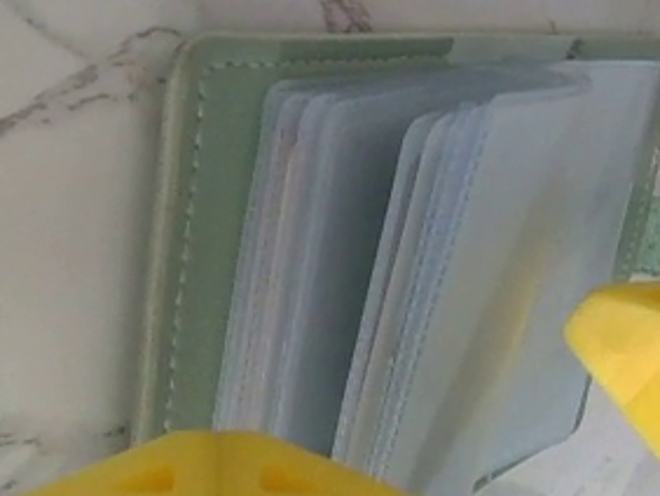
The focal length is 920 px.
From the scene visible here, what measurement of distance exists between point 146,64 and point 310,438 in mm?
72

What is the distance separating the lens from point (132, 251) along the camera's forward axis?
0.114 metres

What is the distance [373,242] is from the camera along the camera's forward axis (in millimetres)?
143

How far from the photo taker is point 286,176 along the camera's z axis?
0.124 m

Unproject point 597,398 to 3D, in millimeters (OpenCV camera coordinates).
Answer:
(77, 44, 282)

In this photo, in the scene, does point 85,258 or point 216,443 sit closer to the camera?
point 216,443

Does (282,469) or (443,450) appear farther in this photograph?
(443,450)

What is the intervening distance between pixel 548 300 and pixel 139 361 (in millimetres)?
116

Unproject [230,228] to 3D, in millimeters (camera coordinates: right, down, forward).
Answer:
(-14, -3, 126)

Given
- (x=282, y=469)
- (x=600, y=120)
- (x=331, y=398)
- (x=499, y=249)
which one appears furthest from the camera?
(x=600, y=120)

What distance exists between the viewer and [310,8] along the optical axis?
12.3cm

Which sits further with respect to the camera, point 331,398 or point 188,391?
point 331,398

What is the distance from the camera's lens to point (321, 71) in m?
0.129

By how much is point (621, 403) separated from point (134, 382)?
0.385ft

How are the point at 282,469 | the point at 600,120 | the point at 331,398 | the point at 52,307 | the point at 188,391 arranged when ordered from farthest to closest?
the point at 600,120
the point at 331,398
the point at 188,391
the point at 52,307
the point at 282,469

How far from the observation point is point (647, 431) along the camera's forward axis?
0.658ft

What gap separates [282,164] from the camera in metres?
0.124

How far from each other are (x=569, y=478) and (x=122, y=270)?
0.211 meters

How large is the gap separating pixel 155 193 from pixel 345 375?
0.053m

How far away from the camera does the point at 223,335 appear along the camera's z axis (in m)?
0.133

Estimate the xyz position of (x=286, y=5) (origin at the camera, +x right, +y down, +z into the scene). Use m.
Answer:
(-0.006, -0.032, 0.120)

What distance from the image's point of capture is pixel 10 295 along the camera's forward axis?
0.333 ft
